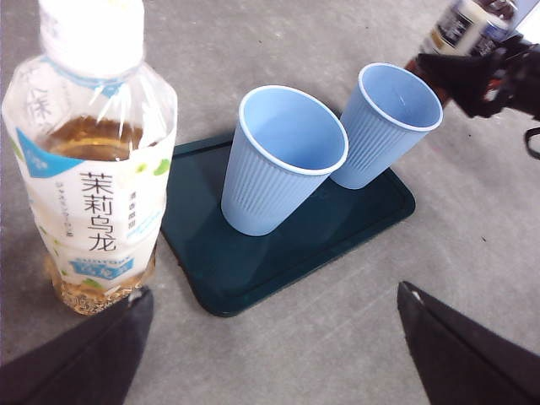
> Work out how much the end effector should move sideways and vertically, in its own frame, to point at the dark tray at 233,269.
left: 3.6 cm, down: 9.0 cm
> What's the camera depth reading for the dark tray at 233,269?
approx. 31.4 cm
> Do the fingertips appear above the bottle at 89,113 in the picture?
no
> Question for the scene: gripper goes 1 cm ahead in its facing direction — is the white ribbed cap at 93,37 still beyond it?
yes
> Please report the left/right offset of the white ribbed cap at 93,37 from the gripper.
left: 5.6 cm
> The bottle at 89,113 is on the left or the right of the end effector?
left
